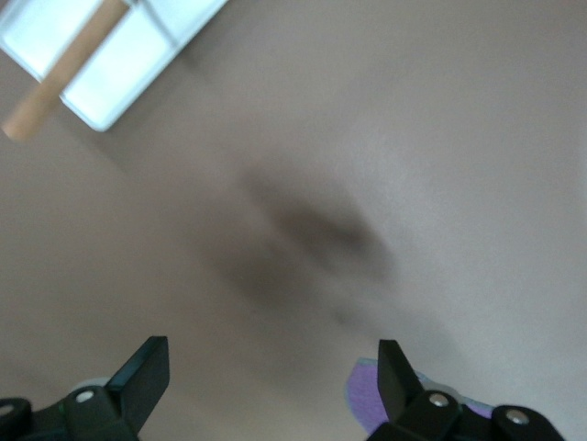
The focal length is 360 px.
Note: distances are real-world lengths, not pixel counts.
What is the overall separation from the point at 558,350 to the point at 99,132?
2.157ft

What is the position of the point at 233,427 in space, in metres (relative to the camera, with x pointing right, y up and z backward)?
(-0.096, -0.309, -0.538)

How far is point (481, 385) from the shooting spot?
54.0cm

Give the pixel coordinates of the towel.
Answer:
(362,396)

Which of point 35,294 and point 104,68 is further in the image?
point 35,294

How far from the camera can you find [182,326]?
443 mm

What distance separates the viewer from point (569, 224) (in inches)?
16.48

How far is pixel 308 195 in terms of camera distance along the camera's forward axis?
0.377 m

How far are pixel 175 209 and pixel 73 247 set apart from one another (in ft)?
0.403

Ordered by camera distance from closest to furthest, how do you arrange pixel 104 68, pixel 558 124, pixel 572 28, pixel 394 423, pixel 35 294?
pixel 394 423 < pixel 104 68 < pixel 572 28 < pixel 558 124 < pixel 35 294

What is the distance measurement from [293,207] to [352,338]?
21.0cm

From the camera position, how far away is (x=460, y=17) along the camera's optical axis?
0.312 m

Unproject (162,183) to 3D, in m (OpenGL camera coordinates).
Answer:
(-0.135, 0.042, -0.359)

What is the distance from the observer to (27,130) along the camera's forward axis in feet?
0.770

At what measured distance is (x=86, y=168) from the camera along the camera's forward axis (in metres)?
0.346

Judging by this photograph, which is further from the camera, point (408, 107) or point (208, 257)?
point (208, 257)

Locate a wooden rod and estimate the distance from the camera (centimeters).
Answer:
(64, 74), 21.8 centimeters

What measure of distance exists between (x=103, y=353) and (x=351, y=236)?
349 millimetres

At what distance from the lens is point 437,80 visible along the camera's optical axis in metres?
0.334
